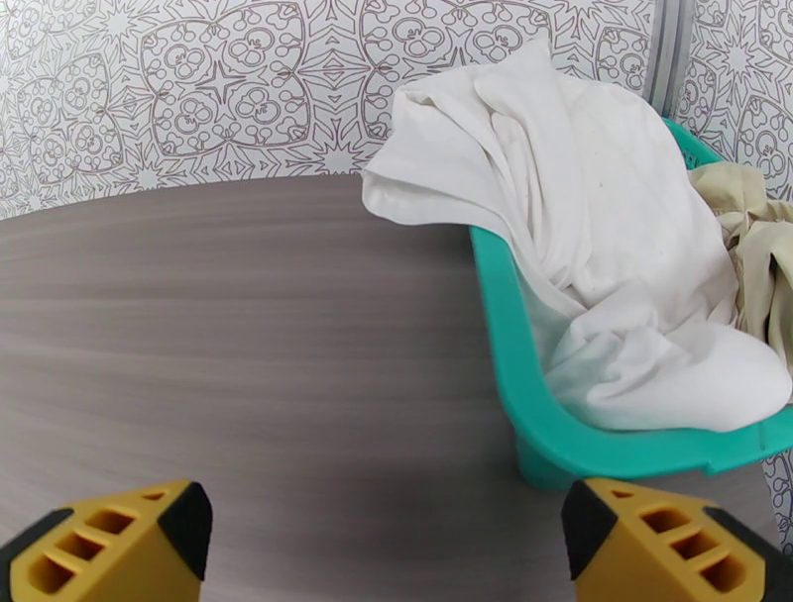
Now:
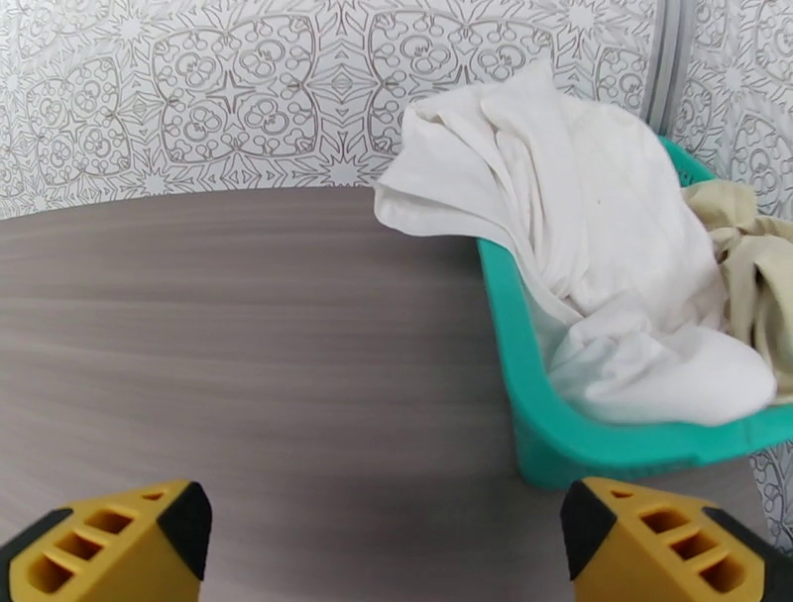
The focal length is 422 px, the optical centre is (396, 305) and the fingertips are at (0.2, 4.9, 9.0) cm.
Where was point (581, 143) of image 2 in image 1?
[581, 123]
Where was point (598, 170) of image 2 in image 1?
[599, 152]
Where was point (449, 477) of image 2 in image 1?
[447, 478]
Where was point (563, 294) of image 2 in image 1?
[564, 284]
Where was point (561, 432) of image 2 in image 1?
[559, 443]
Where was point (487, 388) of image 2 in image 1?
[487, 383]
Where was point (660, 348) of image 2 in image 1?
[669, 345]
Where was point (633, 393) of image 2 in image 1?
[640, 396]
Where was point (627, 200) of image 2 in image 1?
[631, 183]
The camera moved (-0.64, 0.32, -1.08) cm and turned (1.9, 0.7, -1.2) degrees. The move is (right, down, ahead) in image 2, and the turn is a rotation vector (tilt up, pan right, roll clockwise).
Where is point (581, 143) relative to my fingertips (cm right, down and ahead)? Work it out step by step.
Same point in image 1: (581, 123)
Lens distortion: small
Corrected for the turn = (581, 123) rotated by (-1.9, -0.7, 1.2) degrees = (576, 144)
Shift in x = 576 − 581 = -5 px, too small to triangulate
Estimated depth ≈ 22.1 cm
Right of the camera ≈ 11.2 cm
Down from the camera ≈ -9.8 cm
Offset = (right, down, depth) − fingertips = (11.2, -9.8, 22.1) − (0.2, 4.9, 9.0) = (11.0, -14.7, 13.1) cm
Between the fingers? no
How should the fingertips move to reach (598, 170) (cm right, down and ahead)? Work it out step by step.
Same point in image 1: (599, 152)
Lens distortion: small
Corrected for the turn = (599, 152) rotated by (-1.9, -0.7, 1.2) degrees = (593, 173)
Shift in x = 593 − 598 = -5 px, too small to triangulate
Estimated depth ≈ 21.5 cm
Right of the camera ≈ 11.8 cm
Down from the camera ≈ -7.9 cm
Offset = (right, down, depth) − fingertips = (11.8, -7.9, 21.5) − (0.2, 4.9, 9.0) = (11.6, -12.8, 12.5) cm
Between the fingers? no
